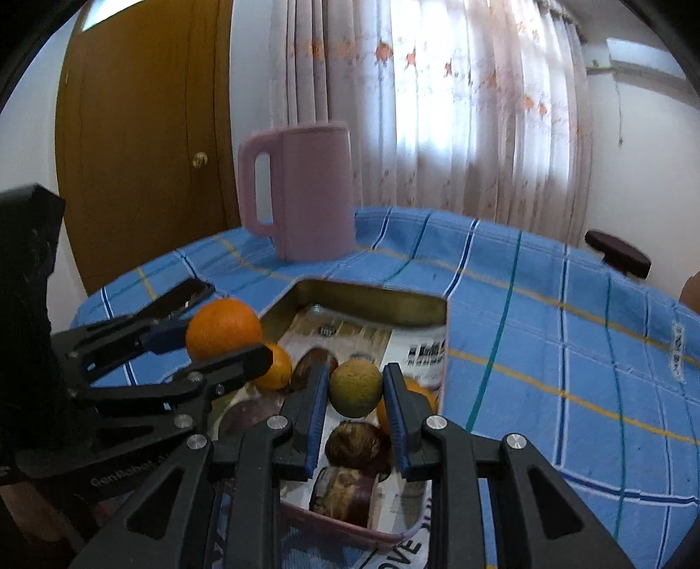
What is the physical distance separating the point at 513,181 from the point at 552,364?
1444 millimetres

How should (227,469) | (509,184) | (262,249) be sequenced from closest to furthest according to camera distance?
(227,469) → (262,249) → (509,184)

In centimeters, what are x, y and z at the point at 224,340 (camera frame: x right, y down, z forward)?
(-6.6, 2.0, 12.6)

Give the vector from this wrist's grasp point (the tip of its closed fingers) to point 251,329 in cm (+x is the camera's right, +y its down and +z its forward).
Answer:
(-5.5, -2.2, 0.7)

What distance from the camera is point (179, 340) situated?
14.1 centimetres

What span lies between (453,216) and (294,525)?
455 mm

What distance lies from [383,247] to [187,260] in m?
0.335

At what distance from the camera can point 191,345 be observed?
0.416ft

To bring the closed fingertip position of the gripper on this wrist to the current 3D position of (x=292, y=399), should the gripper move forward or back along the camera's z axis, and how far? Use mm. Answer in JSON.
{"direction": "back", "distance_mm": 35}

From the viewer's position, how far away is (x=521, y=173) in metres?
1.227

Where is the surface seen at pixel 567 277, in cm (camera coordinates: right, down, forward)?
(29.7, -3.4, 28.4)

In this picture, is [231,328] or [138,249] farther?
[138,249]

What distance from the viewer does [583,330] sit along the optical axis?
0.238 meters

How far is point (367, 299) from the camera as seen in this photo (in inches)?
10.36

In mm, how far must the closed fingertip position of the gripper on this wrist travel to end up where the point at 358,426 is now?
44

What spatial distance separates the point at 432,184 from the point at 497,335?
1079 mm

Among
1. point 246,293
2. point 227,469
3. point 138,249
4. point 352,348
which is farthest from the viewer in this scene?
point 138,249

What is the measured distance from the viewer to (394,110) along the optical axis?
85.5 centimetres

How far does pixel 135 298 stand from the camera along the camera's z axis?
1.002 ft

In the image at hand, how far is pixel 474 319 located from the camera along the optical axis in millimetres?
275

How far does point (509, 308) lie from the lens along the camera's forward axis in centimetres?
28.7

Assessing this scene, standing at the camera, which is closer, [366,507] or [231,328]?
[366,507]

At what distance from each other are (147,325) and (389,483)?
0.175 meters

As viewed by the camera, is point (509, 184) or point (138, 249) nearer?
point (138, 249)

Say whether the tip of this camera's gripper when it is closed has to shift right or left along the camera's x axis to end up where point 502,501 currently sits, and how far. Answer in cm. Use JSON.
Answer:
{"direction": "right", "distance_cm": 4.1}

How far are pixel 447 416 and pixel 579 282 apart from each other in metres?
0.284

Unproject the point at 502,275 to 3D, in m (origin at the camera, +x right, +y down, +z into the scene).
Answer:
(0.211, -0.036, 0.335)
